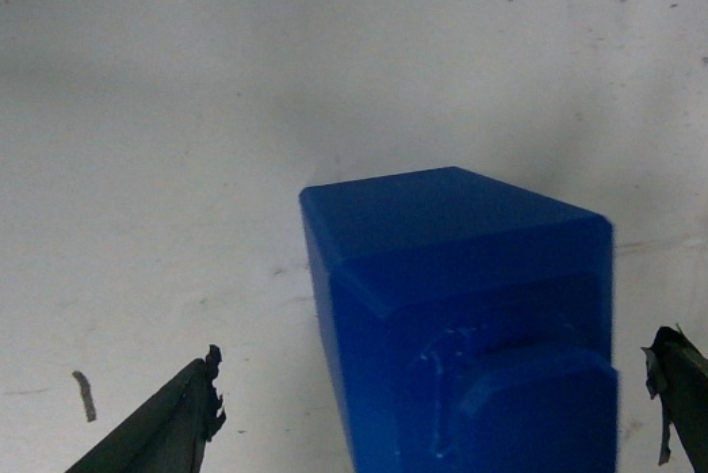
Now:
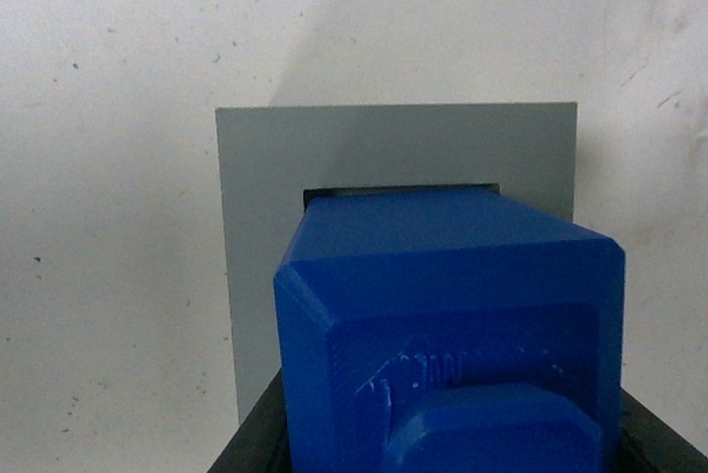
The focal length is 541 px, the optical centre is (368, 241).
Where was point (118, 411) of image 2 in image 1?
out of view
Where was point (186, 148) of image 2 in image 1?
out of view
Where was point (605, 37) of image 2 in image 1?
out of view
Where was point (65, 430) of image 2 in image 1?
out of view
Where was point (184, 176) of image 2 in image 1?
out of view
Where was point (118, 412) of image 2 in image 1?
out of view
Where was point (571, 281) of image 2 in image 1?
on the gripper
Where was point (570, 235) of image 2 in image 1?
on the gripper
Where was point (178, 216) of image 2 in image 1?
out of view
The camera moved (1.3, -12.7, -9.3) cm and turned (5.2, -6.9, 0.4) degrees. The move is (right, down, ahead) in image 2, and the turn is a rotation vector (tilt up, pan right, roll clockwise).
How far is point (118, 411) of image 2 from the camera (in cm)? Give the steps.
Same point in image 1: out of view, so can't triangulate
Estimated depth ≈ 22.3 cm
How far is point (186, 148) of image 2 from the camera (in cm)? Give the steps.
Same point in image 1: out of view, so can't triangulate
Estimated depth ≈ 21.0 cm
